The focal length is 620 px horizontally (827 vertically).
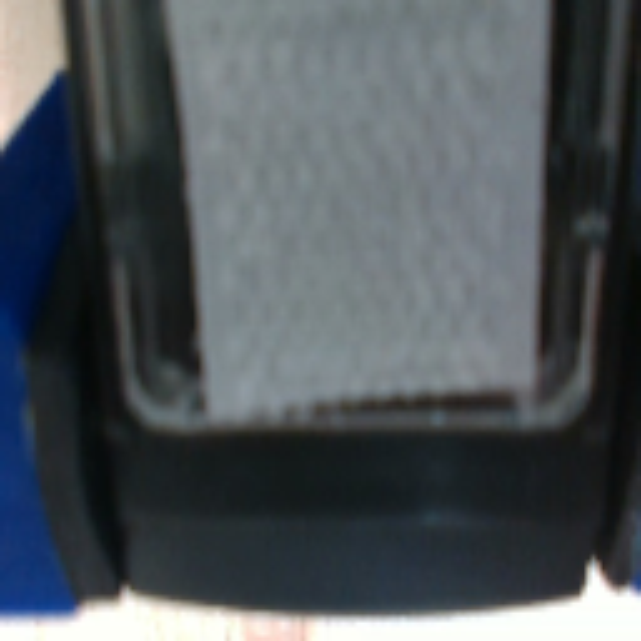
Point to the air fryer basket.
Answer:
(338,212)

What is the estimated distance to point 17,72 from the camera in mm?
187
